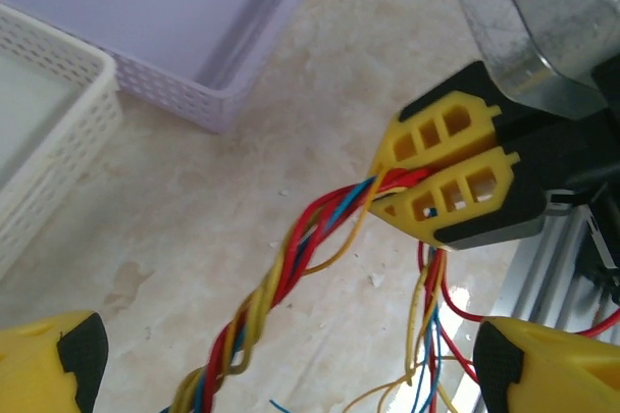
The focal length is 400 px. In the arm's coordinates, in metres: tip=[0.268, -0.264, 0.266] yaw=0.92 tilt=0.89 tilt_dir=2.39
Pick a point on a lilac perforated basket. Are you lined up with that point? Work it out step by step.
Lilac perforated basket: at (190, 15)
Spot straight below the gripper: (249, 359)
Gap right in the picture ~ -0.083 m
Gap up in the picture ~ 0.350 m
Picture right, in the arm's axes = (cos(yaw), sin(yaw)) = (cos(0.92), sin(0.92)) = (0.606, 0.796)
Picture up, in the arm's axes = (-sin(yaw), cos(yaw)) = (-0.796, 0.606)
Move = gap right * picture right + gap up * picture up = -0.083 * (0.606, 0.796) + 0.350 * (-0.796, 0.606) = (-0.329, 0.146) m
Target = tip + move = (0.268, -0.264) + (-0.329, 0.146) = (-0.061, -0.118) m
Length of the move = sqrt((-0.329)**2 + 0.146**2) = 0.360 m
Lined up (within 0.02 m)? 0.360 >= 0.02, so no
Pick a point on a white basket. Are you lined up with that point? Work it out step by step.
White basket: at (43, 105)
Spot straight below the gripper: (249, 359)
Gap right in the picture ~ -0.209 m
Gap up in the picture ~ 0.222 m
Picture right, in the arm's axes = (cos(yaw), sin(yaw)) = (cos(0.92), sin(0.92)) = (0.606, 0.796)
Picture up, in the arm's axes = (-sin(yaw), cos(yaw)) = (-0.796, 0.606)
Move = gap right * picture right + gap up * picture up = -0.209 * (0.606, 0.796) + 0.222 * (-0.796, 0.606) = (-0.303, -0.032) m
Target = tip + move = (0.268, -0.264) + (-0.303, -0.032) = (-0.035, -0.296) m
Length of the move = sqrt((-0.303)**2 + (-0.032)**2) = 0.305 m
Lined up (within 0.02 m)? 0.305 >= 0.02, so no
